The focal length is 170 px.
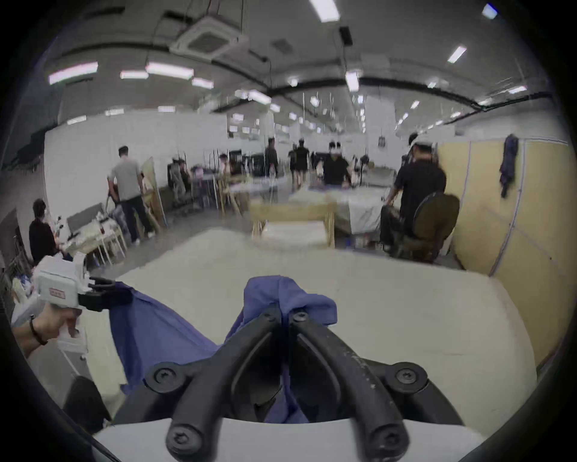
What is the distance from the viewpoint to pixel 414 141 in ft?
3.265

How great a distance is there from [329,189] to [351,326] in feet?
7.193

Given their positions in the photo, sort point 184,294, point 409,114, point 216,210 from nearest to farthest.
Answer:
point 184,294, point 216,210, point 409,114

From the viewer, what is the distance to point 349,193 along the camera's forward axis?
7.093 feet

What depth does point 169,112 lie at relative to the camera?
347.3 centimetres

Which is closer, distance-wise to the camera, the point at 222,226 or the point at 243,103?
the point at 222,226

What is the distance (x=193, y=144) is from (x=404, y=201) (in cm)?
581.4

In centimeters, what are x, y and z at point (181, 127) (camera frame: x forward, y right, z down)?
(399.6, -335.7, -324.1)

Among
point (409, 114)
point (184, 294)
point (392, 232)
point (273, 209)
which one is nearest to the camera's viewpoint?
point (184, 294)

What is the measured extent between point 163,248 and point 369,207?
2.701 metres

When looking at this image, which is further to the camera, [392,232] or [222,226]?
[222,226]

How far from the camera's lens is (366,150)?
203.34 inches

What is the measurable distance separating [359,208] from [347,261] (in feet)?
3.496

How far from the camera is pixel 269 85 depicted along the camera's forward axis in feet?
16.178

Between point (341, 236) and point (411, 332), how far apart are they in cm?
153.6

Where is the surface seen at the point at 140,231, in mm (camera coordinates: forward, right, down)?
(2319, -2678, 8)

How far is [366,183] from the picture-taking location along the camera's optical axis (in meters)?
5.498

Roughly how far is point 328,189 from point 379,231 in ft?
3.400

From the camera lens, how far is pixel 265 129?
6.856 meters

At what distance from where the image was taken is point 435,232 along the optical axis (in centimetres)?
93.5

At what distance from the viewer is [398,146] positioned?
4.642m

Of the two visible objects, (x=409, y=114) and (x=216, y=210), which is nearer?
(x=216, y=210)

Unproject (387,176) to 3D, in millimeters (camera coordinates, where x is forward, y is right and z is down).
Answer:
(5089, 3409, -1902)
